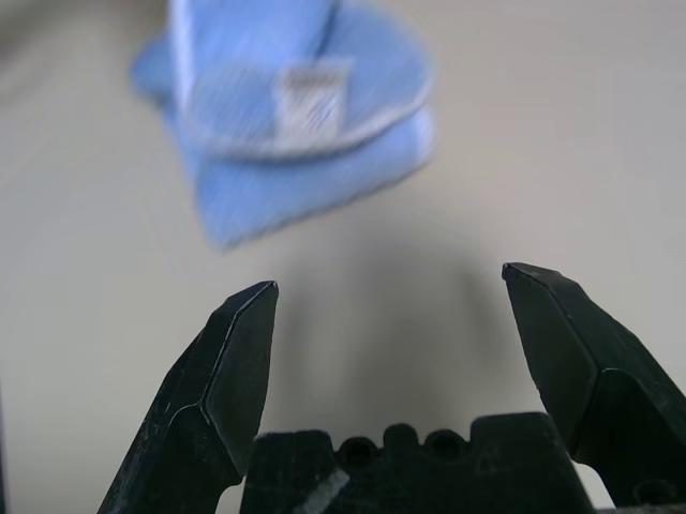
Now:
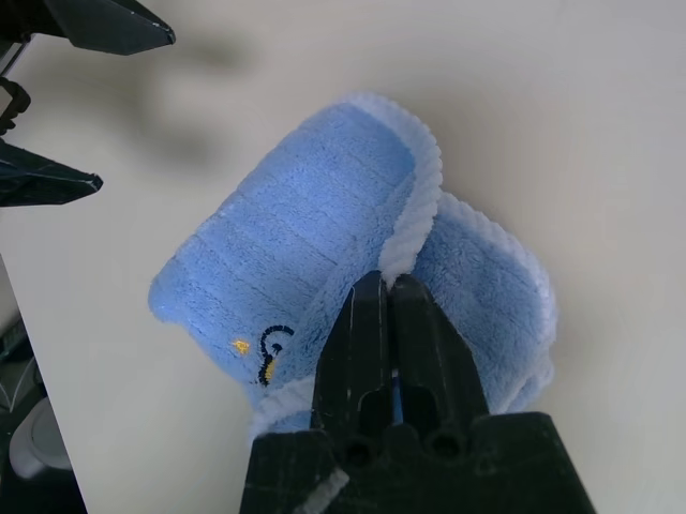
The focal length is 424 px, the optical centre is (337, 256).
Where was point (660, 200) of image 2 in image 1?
[546, 72]
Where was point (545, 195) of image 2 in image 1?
[466, 59]
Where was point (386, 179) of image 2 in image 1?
out of view
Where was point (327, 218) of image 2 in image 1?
out of view
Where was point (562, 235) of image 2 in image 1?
[474, 82]
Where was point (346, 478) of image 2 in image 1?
on the gripper
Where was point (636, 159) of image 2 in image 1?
[533, 48]
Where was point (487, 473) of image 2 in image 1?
on the gripper
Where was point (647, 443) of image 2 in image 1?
[517, 207]
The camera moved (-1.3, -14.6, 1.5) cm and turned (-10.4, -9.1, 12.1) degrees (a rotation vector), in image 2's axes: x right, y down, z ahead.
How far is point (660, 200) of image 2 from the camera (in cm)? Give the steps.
Match in image 1: (546, 72)
Lens distortion: small
Corrected for the turn = (546, 72) rotated by (10.4, 9.1, -12.1) degrees = (606, -112)
Parallax in y = -112 − 200 = -312 px
Pixels from centre = -112 − 256 = -368 px
Depth = (focal length × move down − pixels from centre × move ahead) / parallax = (424 × (-14.6) − (-368) × 1.5) / (-312) = (-6190.4 − (-552)) / (-312) = -5638.4 / (-312) = 18.1 cm
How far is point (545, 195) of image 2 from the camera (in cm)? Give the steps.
Match in image 1: (466, 59)
Lens distortion: small
Corrected for the turn = (466, 59) rotated by (10.4, 9.1, -12.1) degrees = (502, -97)
Parallax in y = -97 − 195 = -292 px
Pixels from centre = -97 − 256 = -353 px
Depth = (focal length × move down − pixels from centre × move ahead) / parallax = (424 × (-14.6) − (-353) × 1.5) / (-292) = (-6190.4 − (-529.5)) / (-292) = -5660.9 / (-292) = 19.4 cm
